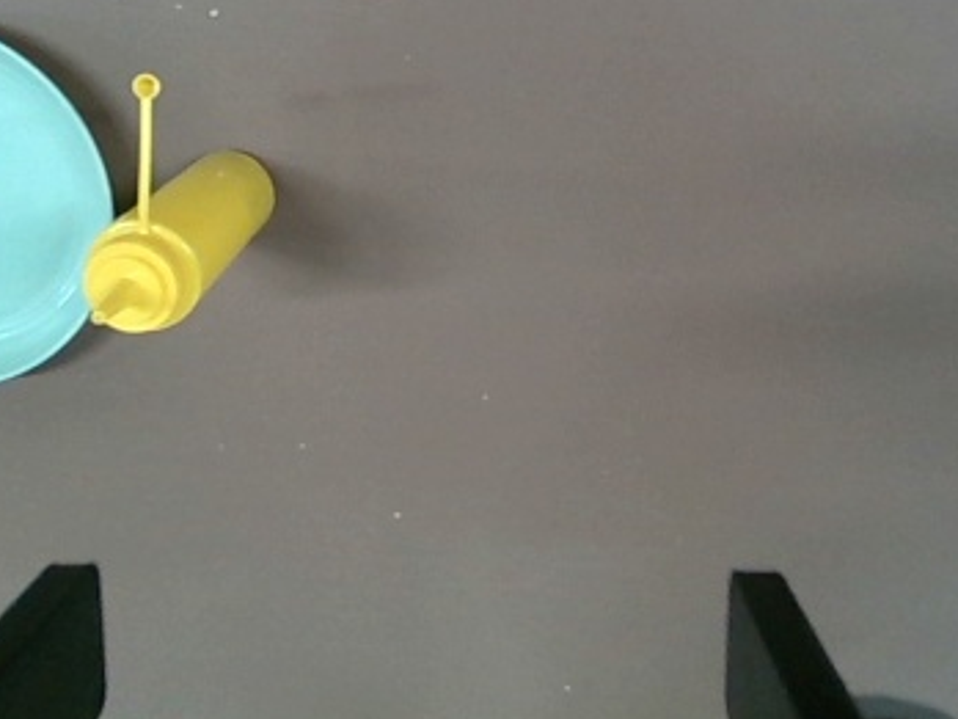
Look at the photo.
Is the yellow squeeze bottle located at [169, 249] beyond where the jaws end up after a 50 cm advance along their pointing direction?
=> nope
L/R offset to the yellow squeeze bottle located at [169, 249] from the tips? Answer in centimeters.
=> left by 11.6
